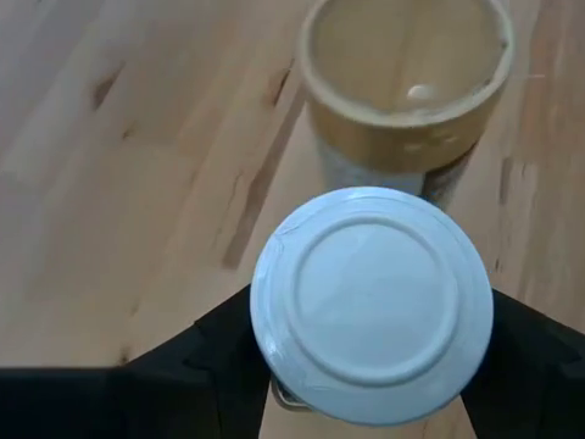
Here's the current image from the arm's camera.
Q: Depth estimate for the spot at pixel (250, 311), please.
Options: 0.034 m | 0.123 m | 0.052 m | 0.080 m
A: 0.080 m
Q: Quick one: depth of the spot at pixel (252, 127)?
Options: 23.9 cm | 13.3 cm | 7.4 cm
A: 23.9 cm
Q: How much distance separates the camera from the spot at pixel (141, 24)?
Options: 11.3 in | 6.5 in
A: 11.3 in
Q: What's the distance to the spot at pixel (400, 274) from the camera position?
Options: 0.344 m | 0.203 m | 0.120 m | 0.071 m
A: 0.071 m
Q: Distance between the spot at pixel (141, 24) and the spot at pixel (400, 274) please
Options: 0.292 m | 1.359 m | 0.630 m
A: 0.292 m
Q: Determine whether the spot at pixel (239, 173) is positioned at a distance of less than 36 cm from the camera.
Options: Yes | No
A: Yes
